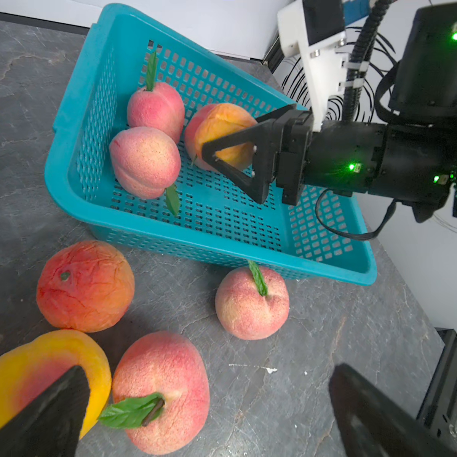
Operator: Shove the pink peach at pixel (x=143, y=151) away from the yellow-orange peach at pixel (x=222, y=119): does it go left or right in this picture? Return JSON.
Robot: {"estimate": "left"}
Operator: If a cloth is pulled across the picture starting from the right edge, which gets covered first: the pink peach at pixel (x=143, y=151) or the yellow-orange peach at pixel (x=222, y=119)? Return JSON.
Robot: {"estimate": "the yellow-orange peach"}
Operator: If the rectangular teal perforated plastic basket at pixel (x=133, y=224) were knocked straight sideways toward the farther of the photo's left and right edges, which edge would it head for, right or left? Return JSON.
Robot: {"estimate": "right"}
